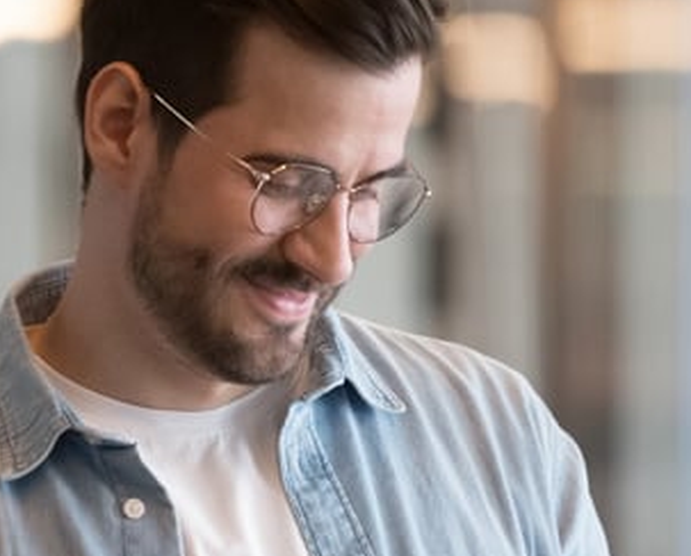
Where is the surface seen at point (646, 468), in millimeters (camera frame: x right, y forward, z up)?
(521, 4483, -330)

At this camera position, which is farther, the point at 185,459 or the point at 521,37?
the point at 521,37

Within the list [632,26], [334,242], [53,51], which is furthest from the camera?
[53,51]

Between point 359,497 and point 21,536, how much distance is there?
11.4 inches

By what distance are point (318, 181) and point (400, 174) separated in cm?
9

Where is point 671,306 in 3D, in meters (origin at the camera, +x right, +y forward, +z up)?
(0.55, 4.42, -0.05)

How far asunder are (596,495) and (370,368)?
2.33 m

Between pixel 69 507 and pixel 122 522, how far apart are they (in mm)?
45

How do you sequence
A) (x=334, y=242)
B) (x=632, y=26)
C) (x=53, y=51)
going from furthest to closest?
(x=53, y=51) → (x=632, y=26) → (x=334, y=242)

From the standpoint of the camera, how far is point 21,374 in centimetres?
216

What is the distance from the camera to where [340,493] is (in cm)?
217

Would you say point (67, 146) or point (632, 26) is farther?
point (67, 146)

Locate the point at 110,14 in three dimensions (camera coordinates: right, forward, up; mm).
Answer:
(-204, 2250, 229)

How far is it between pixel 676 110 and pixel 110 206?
7.62 feet

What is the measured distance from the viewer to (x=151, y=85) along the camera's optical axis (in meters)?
2.19

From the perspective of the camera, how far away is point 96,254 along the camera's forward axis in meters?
2.22

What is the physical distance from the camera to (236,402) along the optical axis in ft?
7.27

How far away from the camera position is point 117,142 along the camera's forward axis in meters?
2.22

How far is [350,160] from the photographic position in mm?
2081

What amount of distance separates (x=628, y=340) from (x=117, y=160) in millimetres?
2434

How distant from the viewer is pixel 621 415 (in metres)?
4.55

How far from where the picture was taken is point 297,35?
2.08 metres

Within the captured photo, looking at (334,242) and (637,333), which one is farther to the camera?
(637,333)
